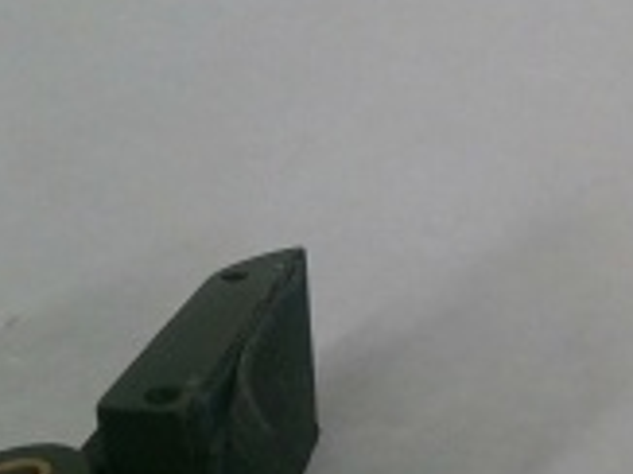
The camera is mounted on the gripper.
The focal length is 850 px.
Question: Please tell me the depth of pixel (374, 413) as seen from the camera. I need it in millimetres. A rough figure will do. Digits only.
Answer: 123

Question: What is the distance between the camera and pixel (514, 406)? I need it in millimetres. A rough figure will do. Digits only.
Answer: 125

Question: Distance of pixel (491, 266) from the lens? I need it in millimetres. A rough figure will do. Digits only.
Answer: 135

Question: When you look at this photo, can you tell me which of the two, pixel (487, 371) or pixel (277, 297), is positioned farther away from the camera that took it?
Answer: pixel (487, 371)

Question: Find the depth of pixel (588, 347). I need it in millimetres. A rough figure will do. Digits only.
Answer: 131

